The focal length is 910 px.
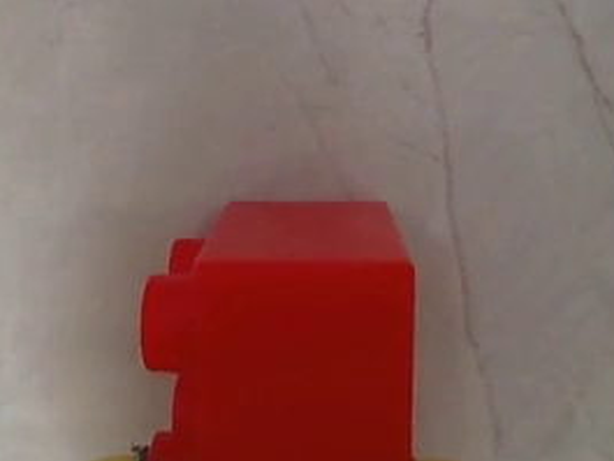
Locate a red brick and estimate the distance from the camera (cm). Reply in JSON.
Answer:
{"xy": [290, 374], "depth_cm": 8.1}

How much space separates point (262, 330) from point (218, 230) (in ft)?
0.052

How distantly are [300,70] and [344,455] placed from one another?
0.148 feet

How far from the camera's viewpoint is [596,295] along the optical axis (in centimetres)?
11.5

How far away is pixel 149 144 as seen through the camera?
4.17 inches

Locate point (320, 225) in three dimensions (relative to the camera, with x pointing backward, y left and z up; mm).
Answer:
(-96, -1, 1)

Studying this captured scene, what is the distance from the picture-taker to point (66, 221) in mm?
107

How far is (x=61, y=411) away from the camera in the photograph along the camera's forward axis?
0.366 ft

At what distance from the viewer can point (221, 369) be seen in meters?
0.081

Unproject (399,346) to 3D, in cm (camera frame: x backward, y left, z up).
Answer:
(-8.1, -0.8, -1.0)

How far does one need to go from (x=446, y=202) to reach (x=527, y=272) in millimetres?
13

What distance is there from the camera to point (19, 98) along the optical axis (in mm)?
104

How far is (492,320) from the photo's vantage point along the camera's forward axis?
114 millimetres

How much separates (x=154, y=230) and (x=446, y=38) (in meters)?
0.041

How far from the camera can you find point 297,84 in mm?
106
